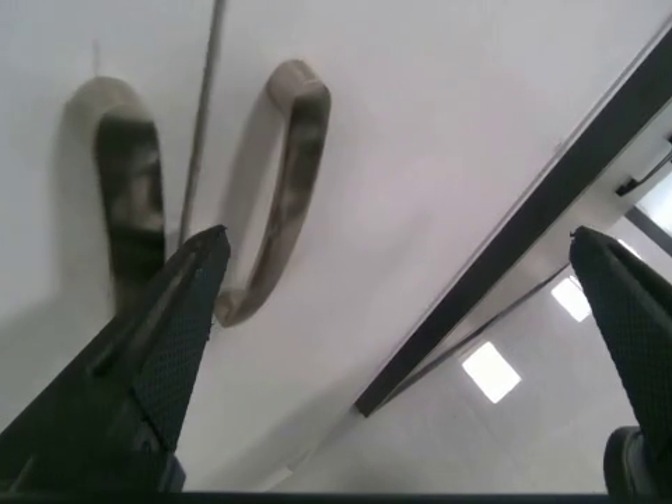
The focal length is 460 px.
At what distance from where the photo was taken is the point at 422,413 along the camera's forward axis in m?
0.91

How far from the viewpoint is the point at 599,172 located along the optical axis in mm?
438

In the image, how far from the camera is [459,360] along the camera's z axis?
103.4 cm

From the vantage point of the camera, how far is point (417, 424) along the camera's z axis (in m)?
0.90

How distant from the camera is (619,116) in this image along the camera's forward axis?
15.79 inches

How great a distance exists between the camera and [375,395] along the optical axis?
80.6 cm

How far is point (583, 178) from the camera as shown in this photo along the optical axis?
1.467 feet

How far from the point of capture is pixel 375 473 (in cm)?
82.6

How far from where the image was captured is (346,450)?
0.85 meters
